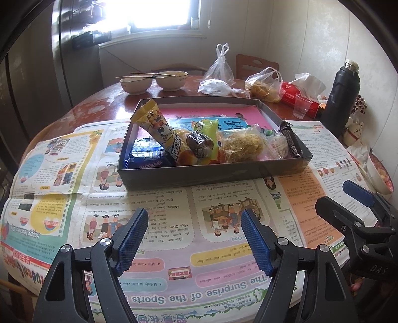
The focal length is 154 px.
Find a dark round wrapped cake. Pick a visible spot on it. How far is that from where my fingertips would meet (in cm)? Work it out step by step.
Where the fingertips would meet: at (195, 210), depth ~ 13.1 cm
Dark round wrapped cake: at (199, 144), depth ~ 18.1 cm
Forward = object depth - fingertip depth = 18.1 - 13.1 = 5.0 cm
Right of the fingertips ~ 0.4 cm
Down from the fingertips ~ -6.5 cm
Straight-line distance = sqrt(forward**2 + right**2 + down**2) = sqrt(5.0**2 + 0.4**2 + (-6.5)**2) = 8.2 cm
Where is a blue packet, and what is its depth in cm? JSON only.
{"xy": [149, 156], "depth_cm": 19.1}
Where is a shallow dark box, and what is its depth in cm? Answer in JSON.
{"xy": [212, 176], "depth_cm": 19.7}
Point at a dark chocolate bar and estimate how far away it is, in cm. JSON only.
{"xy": [291, 141], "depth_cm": 21.3}
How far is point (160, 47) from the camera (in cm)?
95.1
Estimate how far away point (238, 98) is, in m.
0.348
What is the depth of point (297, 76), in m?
0.424
